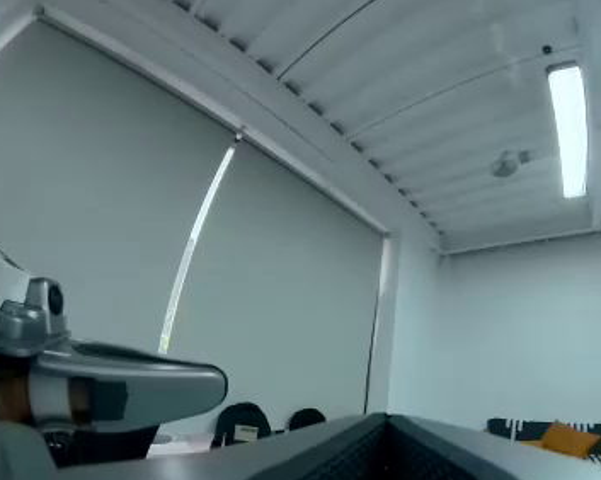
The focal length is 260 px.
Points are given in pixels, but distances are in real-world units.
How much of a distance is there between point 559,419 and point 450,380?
1.294 meters

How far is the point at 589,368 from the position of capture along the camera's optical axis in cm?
114.6

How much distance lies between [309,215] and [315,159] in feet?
1.484

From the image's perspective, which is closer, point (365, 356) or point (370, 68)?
point (370, 68)

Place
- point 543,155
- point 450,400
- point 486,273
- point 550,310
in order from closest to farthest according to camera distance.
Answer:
point 543,155, point 550,310, point 450,400, point 486,273

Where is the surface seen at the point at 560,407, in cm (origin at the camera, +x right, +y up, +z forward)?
(234.5, -154.5, 121.4)

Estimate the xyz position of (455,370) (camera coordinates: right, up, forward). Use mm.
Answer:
(1713, -1491, 2290)

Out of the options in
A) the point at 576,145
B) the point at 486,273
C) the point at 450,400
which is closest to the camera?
the point at 576,145

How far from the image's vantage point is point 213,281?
161.5 centimetres

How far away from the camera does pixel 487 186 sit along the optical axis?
6.546 feet

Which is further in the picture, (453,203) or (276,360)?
(453,203)

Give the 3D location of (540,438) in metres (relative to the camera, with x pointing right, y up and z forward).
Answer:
(2.092, -1.821, 1.188)

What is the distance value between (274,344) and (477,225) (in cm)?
258.7

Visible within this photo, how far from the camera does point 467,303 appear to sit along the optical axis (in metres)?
2.526

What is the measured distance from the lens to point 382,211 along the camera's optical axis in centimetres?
239.7

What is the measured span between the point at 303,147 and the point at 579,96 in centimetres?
181.7

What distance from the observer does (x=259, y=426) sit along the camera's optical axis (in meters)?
1.286

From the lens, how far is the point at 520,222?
2224mm

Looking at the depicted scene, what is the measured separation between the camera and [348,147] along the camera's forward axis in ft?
7.147

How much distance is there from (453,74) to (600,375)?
9.501ft

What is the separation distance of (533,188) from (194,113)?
2.868 meters

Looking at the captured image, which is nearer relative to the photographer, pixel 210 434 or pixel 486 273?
pixel 210 434

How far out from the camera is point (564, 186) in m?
1.223
